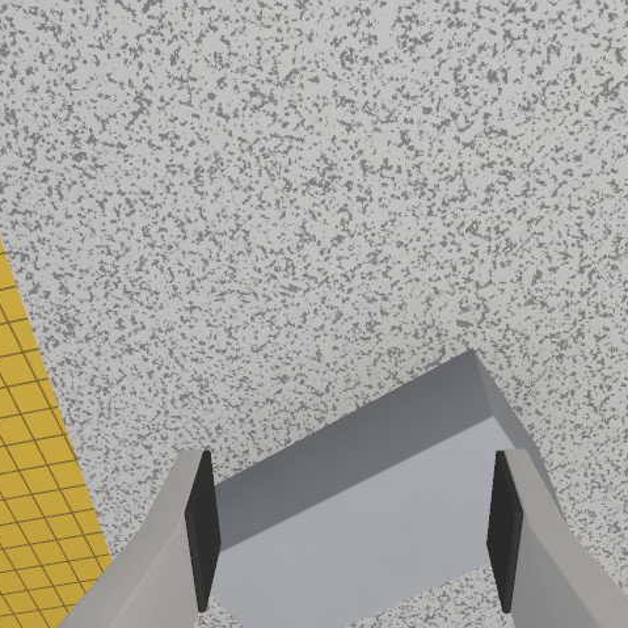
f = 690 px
### Before grasping the point at [463, 379], does the gripper need to go left?
no

### Along the tool's up/down axis, how far is the block from the gripper's pointing line? Answer in a sentence.
Jog 34 mm down.

### Based on the hand-eye camera, up or down to aim at the point at [337, 522]? Tell me briefly.
Down, in the image.

### In the approach direction, what's the distance between the fingertips and the block? Tell me briefly.
38 mm forward.

### Left/right offset of the block with respect to the end effector? Tell me briefly.
Looks like 5 mm to the right.

### How far does the camera sit from the point at [337, 522]? Tell me briefly.
About 179 mm from the camera.

### Tell me how to nudge the arm so it's aiming right at the point at [104, 211]. Answer in a sentence.
The move is 65 mm to the left and 31 mm up.

